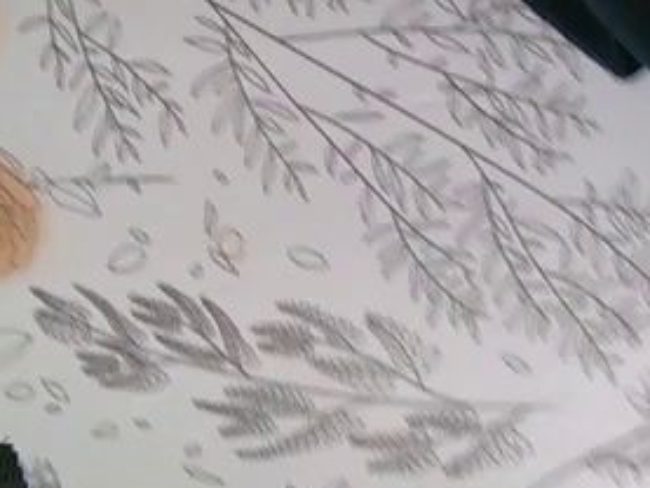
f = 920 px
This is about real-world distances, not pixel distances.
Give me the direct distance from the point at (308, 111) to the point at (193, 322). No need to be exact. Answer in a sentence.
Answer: It's about 0.05 m.
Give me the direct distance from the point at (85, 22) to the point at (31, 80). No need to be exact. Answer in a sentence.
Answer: It's about 0.02 m.
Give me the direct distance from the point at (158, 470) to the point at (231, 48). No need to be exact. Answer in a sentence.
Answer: It's about 0.10 m.
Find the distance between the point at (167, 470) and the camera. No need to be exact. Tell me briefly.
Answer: Roughly 0.21 m.
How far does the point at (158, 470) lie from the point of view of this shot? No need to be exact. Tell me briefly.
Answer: Roughly 0.21 m.
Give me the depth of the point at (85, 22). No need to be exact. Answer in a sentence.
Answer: The depth is 0.19 m.
